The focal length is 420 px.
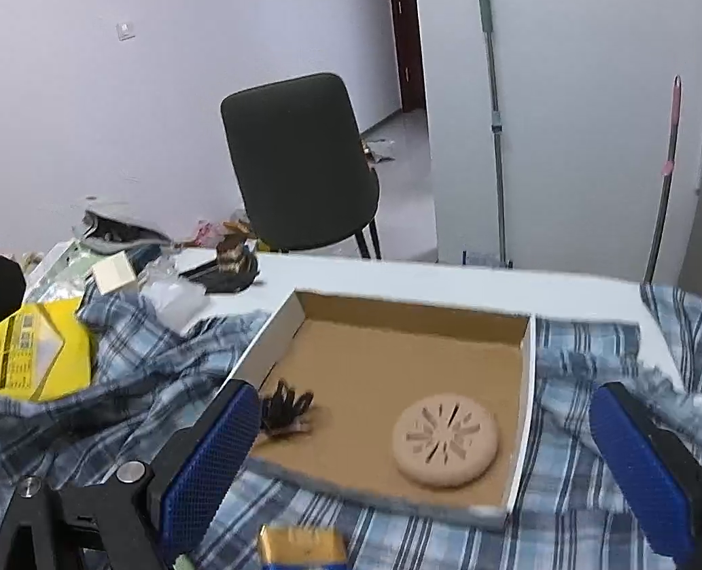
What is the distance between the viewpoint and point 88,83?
1360 millimetres

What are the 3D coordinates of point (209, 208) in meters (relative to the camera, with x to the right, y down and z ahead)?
(-0.786, -0.404, 2.182)

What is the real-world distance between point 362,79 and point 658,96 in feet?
9.235

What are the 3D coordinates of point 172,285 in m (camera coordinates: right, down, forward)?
(-0.226, 0.003, 0.493)

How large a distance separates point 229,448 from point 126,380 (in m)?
0.315

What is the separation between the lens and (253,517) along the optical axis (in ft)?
0.917

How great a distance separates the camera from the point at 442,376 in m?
0.354

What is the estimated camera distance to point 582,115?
1.064m

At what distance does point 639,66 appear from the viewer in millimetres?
878

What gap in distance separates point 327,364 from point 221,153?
2.074 metres

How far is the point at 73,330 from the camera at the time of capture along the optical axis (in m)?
0.450

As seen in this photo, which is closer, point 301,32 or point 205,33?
point 205,33

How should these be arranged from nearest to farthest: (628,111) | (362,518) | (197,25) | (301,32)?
(362,518), (628,111), (197,25), (301,32)

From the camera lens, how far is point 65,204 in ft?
4.668

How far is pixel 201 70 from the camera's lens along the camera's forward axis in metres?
1.888

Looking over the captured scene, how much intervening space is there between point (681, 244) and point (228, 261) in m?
1.412

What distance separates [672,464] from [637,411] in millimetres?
21

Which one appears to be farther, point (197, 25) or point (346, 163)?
point (197, 25)

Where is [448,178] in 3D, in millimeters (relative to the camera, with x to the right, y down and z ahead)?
(343, -383, 1435)

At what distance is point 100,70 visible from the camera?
138.8 cm

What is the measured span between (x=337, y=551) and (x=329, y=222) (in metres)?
1.102

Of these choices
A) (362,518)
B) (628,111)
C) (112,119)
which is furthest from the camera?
(112,119)

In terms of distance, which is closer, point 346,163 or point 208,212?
point 346,163
